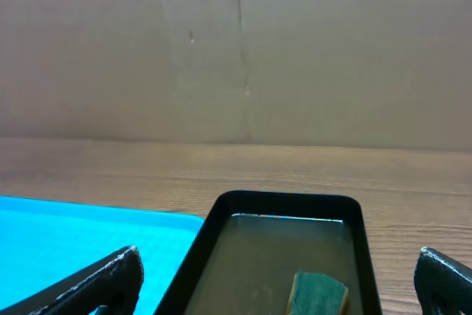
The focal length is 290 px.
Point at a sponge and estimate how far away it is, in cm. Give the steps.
Location: (319, 299)
Opposite edges: (290, 293), (347, 293)
Size in the image = 347 - 290 = 57 px
Actual size ≈ 5.2 cm
Depth = focal length × actual size / size in the image = 290 × 5.2 / 57 = 26.5 cm
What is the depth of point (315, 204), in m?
0.383
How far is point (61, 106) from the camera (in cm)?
67.5
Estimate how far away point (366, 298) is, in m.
0.269
